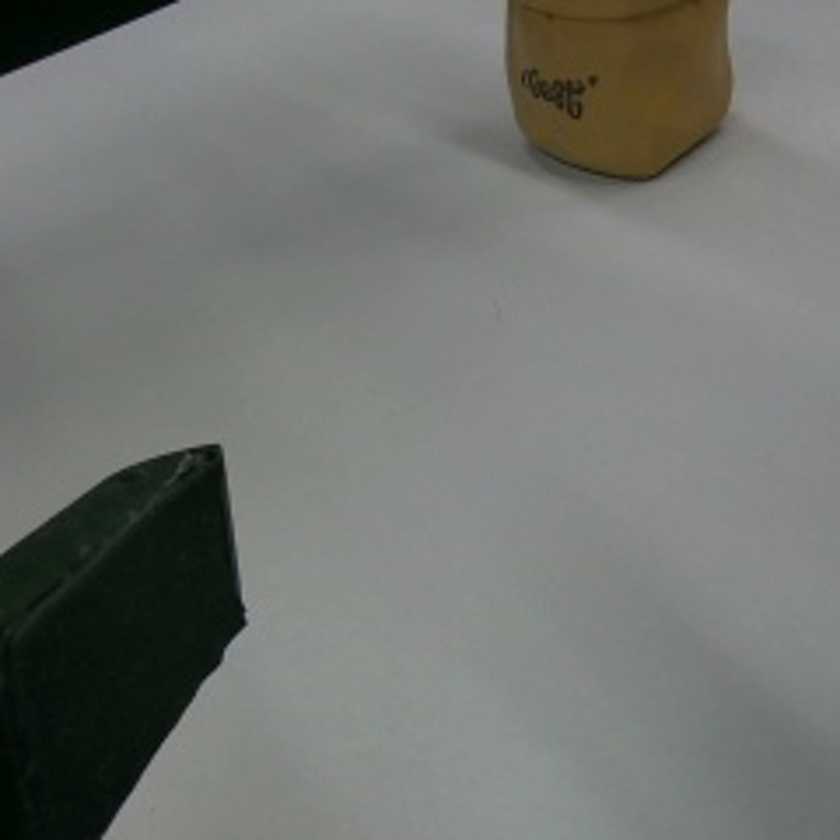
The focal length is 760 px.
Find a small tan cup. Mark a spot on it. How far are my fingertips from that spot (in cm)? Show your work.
Where the fingertips would meet: at (594, 463), depth ≈ 11.2 cm
Small tan cup: at (614, 61), depth ≈ 24.8 cm
Ahead = object depth − fingertip depth = 24.8 − 11.2 = 13.6 cm
Right of the fingertips ≈ 1.7 cm
Down from the fingertips ≈ -12.4 cm
Distance = √(ahead² + right² + down²) = √(13.6² + 1.7² + (-12.4)²) = 18.5 cm
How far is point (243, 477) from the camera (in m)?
0.215
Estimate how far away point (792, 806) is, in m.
0.136
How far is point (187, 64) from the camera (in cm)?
45.3
